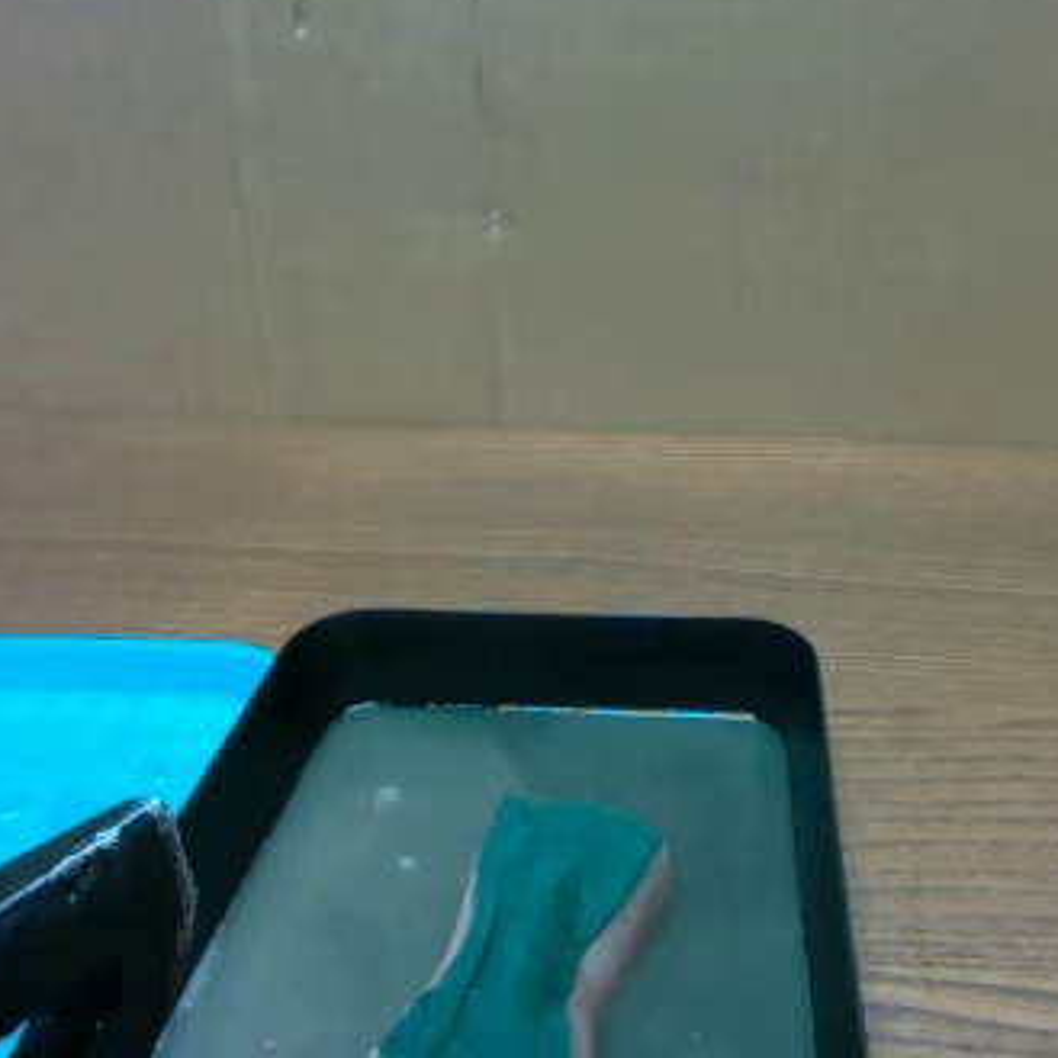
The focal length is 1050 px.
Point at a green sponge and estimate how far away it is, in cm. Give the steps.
Position in the image: (564, 902)
Edges: (462, 915), (608, 989)
Span in pixels = sqrt((608 - 462)^2 + (989 - 915)^2) = 164 px
Actual span: about 4.3 cm
Distance = focal length * actual span / span in pixels = 1050 * 4.3 / 164 = 27.5 cm
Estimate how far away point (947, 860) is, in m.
0.331
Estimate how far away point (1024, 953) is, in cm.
29.9
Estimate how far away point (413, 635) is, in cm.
38.2
